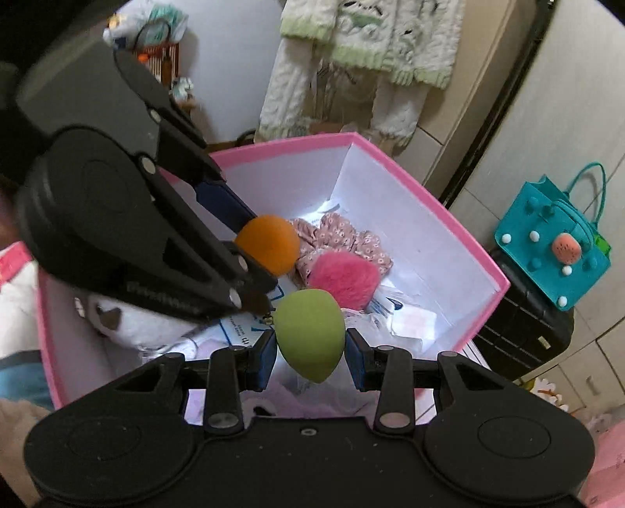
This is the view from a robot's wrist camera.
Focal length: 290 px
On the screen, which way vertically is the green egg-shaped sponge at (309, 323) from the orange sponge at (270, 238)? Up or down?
Down.
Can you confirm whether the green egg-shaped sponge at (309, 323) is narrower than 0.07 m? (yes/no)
Yes.
